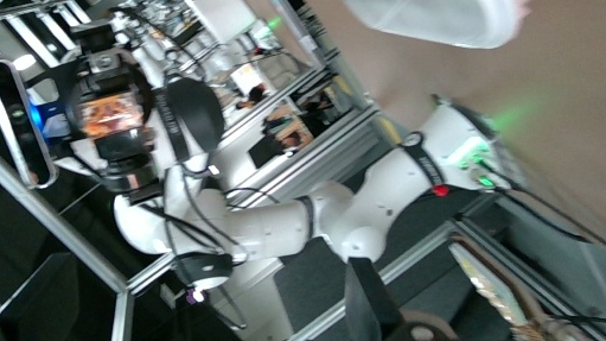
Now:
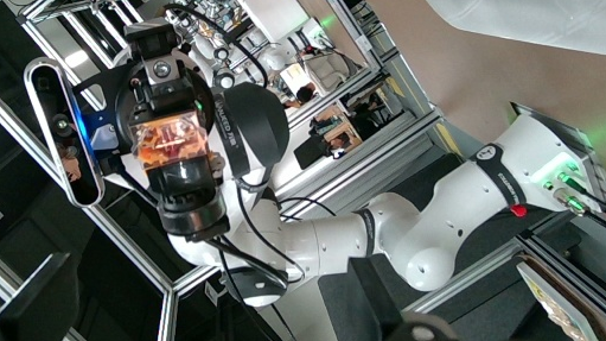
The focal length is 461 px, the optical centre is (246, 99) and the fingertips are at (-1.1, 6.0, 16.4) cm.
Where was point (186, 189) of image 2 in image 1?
[125, 155]
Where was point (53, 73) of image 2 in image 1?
[7, 68]
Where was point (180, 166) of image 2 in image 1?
[120, 136]
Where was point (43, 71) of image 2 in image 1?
out of view
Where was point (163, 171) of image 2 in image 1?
[106, 141]
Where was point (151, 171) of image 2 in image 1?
[97, 141]
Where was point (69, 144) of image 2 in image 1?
[24, 131]
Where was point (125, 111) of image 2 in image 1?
[74, 99]
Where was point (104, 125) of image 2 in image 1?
[57, 115]
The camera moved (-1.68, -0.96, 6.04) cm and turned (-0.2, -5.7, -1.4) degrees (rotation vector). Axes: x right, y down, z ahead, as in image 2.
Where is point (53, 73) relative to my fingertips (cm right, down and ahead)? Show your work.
In image 1: (7, 68)
Lens distortion: small, but there's too little parallax to triangulate reliably
Depth ≈ 33.1 cm
Right of the camera = (x − centre x) × depth ÷ focal length = (53 − 246) × 33.1 ÷ 461 = -13.9 cm
Down from the camera = (y − centre y) × depth ÷ focal length = (73 − 99) × 33.1 ÷ 461 = -1.9 cm
From the fingertips = (right, down, depth) − fingertips = (-13.9, -1.9, 33.1) − (-1.1, 6.0, 16.4) = (-12.8, -7.9, 16.7) cm
Between the fingers? no
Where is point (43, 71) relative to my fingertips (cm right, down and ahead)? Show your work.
In image 1: out of view, so can't triangulate
Depth ≈ 33.3 cm
Right of the camera = (x − centre x) × depth ÷ focal length = (43 − 246) × 33.3 ÷ 461 = -14.7 cm
Down from the camera = (y − centre y) × depth ÷ focal length = (71 − 99) × 33.3 ÷ 461 = -2.0 cm
From the fingertips = (right, down, depth) − fingertips = (-14.7, -2.0, 33.3) − (-1.1, 6.0, 16.4) = (-13.6, -8.0, 16.9) cm
Between the fingers? no
